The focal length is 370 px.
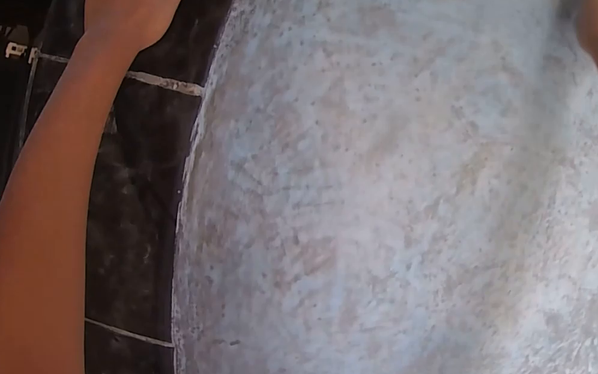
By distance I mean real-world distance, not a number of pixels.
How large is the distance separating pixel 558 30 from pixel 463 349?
1.321 feet

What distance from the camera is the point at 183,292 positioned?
1.119 ft

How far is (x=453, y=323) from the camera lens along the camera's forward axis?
379 mm

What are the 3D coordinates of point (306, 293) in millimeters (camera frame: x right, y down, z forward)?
(4, 103, 353)

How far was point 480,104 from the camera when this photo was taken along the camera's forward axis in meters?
0.324

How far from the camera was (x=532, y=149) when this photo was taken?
0.339 m

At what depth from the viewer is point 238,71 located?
0.304 m

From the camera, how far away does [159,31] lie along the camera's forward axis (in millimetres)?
271

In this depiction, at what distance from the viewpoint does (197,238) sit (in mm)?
332

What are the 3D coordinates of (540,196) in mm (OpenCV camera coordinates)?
(270, 12, 352)

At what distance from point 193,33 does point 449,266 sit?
33.9 centimetres

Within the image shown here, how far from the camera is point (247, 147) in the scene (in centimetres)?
31.9

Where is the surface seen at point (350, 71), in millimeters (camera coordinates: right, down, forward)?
(42, -100, 311)

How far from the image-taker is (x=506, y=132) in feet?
1.089
